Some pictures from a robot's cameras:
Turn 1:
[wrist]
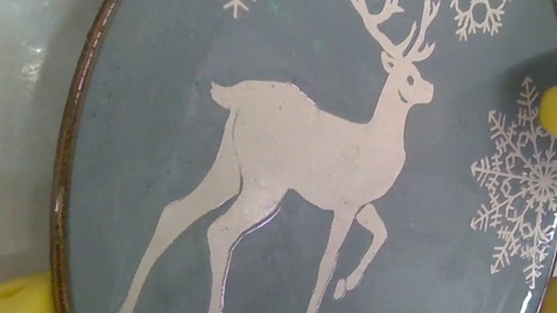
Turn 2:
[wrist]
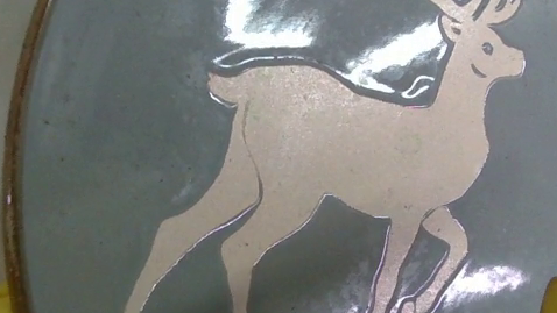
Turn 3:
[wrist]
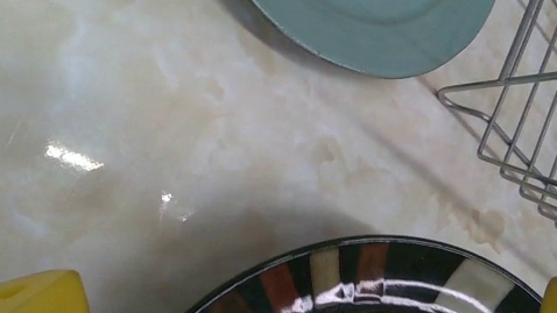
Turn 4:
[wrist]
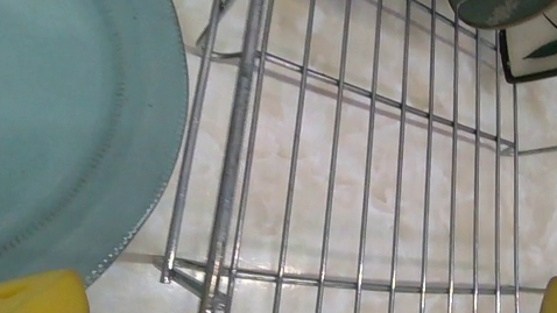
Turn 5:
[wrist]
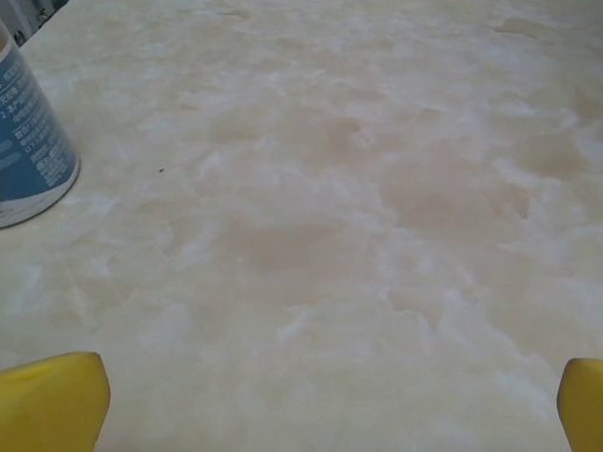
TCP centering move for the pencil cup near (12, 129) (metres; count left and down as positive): 0.137, -0.019
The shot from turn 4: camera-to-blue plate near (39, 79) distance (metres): 0.194
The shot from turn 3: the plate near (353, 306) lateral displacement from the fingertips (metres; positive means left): -0.016
